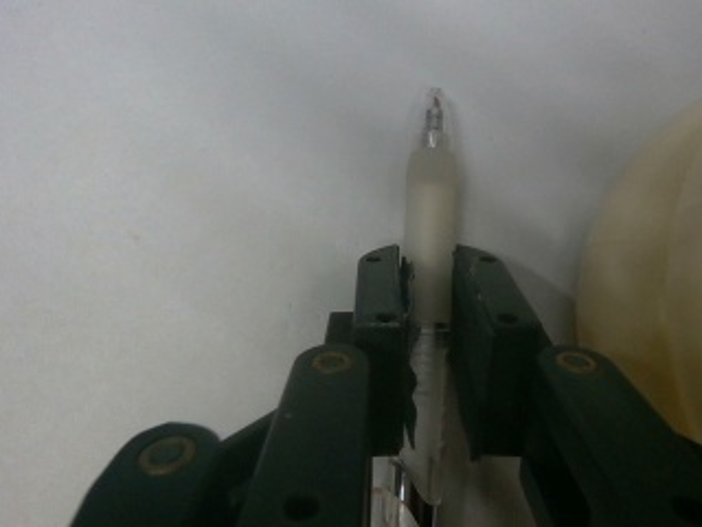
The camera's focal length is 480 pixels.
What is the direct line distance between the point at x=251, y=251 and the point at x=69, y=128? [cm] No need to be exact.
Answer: 6 centimetres.
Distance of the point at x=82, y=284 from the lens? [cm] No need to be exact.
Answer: 12 centimetres.
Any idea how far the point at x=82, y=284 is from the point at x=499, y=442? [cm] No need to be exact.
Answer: 10 centimetres.
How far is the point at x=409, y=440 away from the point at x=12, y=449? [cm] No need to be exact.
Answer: 9 centimetres.
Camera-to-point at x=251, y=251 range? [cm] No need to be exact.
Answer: 12 centimetres.
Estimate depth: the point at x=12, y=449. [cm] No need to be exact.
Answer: 11 centimetres.
